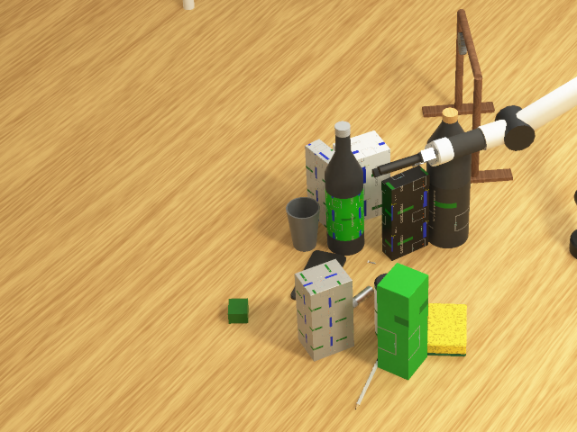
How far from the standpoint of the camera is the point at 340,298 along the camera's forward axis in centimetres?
284.5

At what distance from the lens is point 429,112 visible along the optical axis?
11.405 feet

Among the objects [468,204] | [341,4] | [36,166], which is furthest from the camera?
[341,4]

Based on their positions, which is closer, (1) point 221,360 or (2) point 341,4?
(1) point 221,360

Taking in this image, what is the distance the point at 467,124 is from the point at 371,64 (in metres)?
0.320

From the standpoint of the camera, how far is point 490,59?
11.945 feet

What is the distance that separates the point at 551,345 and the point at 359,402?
1.283 feet

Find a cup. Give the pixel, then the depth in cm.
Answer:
(303, 222), 309.2 cm

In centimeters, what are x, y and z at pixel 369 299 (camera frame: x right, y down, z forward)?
(15.8, 16.3, 303.9)

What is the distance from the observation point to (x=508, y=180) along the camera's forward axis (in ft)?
10.810

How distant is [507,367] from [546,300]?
20.2cm

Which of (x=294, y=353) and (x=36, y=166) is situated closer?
(x=294, y=353)

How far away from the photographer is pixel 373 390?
2.854m

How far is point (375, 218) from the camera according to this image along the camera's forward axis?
322.4 cm

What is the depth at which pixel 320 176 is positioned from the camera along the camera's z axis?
10.280ft

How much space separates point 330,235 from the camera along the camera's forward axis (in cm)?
312.5

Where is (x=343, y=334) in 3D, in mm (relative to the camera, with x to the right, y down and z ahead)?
(102, 222, 2907)

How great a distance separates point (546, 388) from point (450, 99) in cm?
90.9
